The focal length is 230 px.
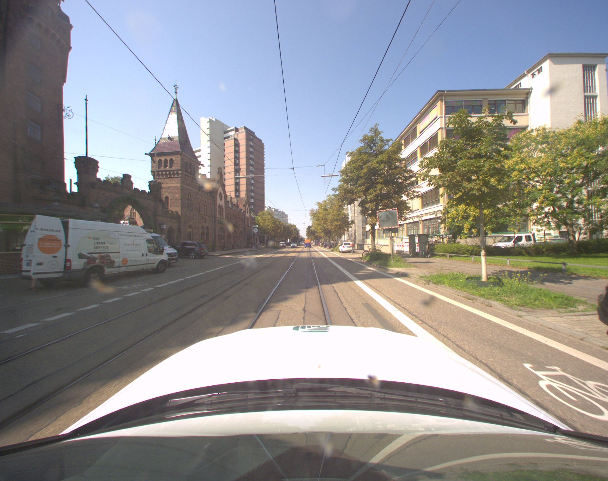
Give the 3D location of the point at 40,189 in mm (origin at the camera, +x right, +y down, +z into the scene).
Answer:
(-16814, -3090, 14275)

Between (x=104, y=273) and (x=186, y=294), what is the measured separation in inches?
211

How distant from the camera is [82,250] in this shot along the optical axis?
337 inches

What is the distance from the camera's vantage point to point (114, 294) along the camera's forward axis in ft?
24.0

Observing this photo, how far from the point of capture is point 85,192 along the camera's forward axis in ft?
54.6

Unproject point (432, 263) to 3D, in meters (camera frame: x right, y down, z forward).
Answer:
(7.80, 1.49, 14.25)

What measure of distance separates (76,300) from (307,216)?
161 feet

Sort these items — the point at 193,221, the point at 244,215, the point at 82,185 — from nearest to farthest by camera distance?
the point at 82,185
the point at 193,221
the point at 244,215

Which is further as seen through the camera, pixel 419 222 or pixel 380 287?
pixel 419 222

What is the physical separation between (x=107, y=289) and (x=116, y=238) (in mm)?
2693

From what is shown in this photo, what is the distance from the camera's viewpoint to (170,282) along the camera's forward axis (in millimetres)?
9220

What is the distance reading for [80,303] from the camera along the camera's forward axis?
6.30 meters

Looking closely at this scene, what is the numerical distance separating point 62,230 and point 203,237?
83.1 feet

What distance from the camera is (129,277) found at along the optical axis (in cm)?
1115

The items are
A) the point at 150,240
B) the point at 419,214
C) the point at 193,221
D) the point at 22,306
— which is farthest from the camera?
the point at 419,214

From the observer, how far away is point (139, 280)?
419 inches

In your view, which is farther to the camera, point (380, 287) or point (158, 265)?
point (158, 265)

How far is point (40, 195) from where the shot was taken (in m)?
14.3

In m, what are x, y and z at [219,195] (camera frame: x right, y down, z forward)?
(-14.97, -7.31, 38.48)

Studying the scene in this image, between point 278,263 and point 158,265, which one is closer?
point 158,265

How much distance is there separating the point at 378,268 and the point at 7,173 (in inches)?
823

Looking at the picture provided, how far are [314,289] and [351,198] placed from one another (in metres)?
11.2

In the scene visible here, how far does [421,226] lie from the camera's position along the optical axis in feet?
120
